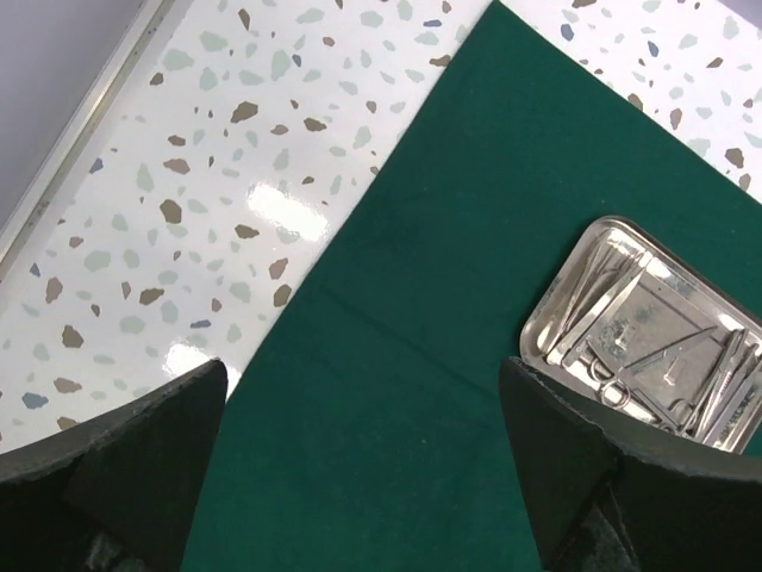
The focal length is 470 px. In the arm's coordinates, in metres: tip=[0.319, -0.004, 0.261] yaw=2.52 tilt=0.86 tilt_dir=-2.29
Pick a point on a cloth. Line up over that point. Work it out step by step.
Cloth: pixel (361, 458)
Going straight down, the gripper lands at: (340, 323)
Error right in the picture ≈ 0.018 m
Error up in the picture ≈ -0.115 m
Picture right, in the arm's axes = (cos(yaw), sin(yaw)) = (cos(2.52), sin(2.52)) = (-0.813, 0.582)
Picture up, in the arm's axes = (-sin(yaw), cos(yaw)) = (-0.582, -0.813)
Move = error right × picture right + error up × picture up = 0.018 × (-0.813, 0.582) + (-0.115) × (-0.582, -0.813) = (0.052, 0.104) m
Goal = tip + move = (0.319, -0.004) + (0.052, 0.104) = (0.371, 0.100) m
Length of the move = √(0.052² + 0.104²) = 0.116 m
Lined up already (within 0.02 m)? 0.116 ≥ 0.02, so no
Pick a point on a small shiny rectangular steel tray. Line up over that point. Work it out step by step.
Small shiny rectangular steel tray: pixel (628, 328)
Going straight down, the gripper lands at: (340, 323)
Error right in the picture ≈ 0.263 m
Error up in the picture ≈ -0.005 m
Picture right, in the arm's axes = (cos(yaw), sin(yaw)) = (cos(2.52), sin(2.52)) = (-0.813, 0.582)
Picture up, in the arm's axes = (-sin(yaw), cos(yaw)) = (-0.582, -0.813)
Move = error right × picture right + error up × picture up = 0.263 × (-0.813, 0.582) + (-0.005) × (-0.582, -0.813) = (-0.211, 0.157) m
Goal = tip + move = (0.319, -0.004) + (-0.211, 0.157) = (0.108, 0.153) m
Length of the move = √((-0.211)² + 0.157²) = 0.263 m
Lined up already (within 0.02 m)? 0.263 ≥ 0.02, so no
